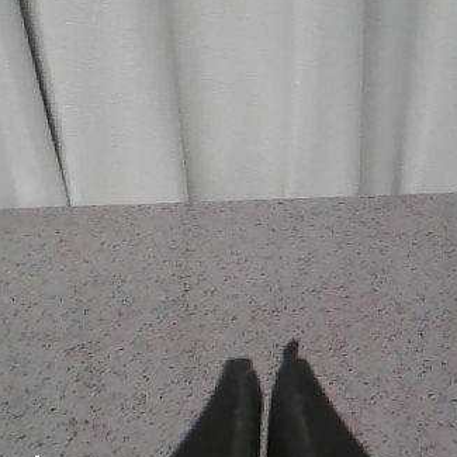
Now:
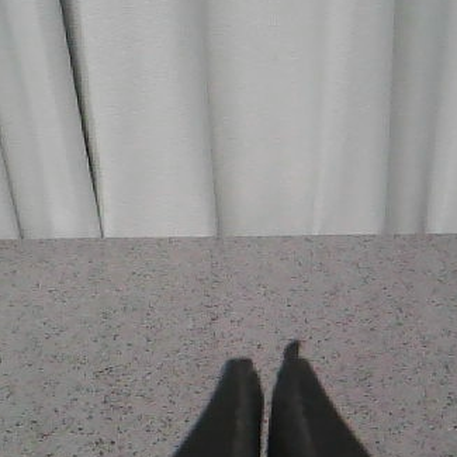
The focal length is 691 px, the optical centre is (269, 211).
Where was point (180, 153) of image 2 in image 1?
[148, 118]
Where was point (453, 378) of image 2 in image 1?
[428, 345]
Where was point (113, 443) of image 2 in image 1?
[87, 422]
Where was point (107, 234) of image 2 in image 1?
[74, 201]
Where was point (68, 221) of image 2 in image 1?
[32, 189]
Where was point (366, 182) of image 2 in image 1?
[340, 144]
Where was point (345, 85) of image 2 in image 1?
[317, 45]
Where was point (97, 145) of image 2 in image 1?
[60, 111]
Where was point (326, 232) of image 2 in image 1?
[300, 195]
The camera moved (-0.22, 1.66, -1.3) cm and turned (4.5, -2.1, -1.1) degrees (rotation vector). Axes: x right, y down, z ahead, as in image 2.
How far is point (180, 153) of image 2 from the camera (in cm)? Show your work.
In image 1: (148, 118)
Lens distortion: small
With the camera's turn undone = (148, 118) rotated by (-4.5, 2.1, 1.1) degrees = (176, 171)
Parallax in y = 171 - 153 = 18 px
Pixels from centre = 171 - 211 = -40 px
Depth = (focal length × move down - pixels from centre × move ahead) / parallax = (691 × 1.66 - (-40) × (-1.3)) / 18 = (1147.06 - 52) / 18 = 1095.06 / 18 = 60.8 cm
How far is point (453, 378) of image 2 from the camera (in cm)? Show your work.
In image 1: (428, 345)
Lens distortion: small
With the camera's turn undone = (428, 345) rotated by (-4.5, 2.1, 1.1) degrees = (455, 407)
Parallax in y = 407 - 378 = 29 px
Pixels from centre = 407 - 211 = 196 px
Depth = (focal length × move down - pixels from centre × move ahead) / parallax = (691 × 1.66 - 196 × (-1.3)) / 29 = (1147.06 - (-254.8)) / 29 = 1401.86 / 29 = 48.3 cm
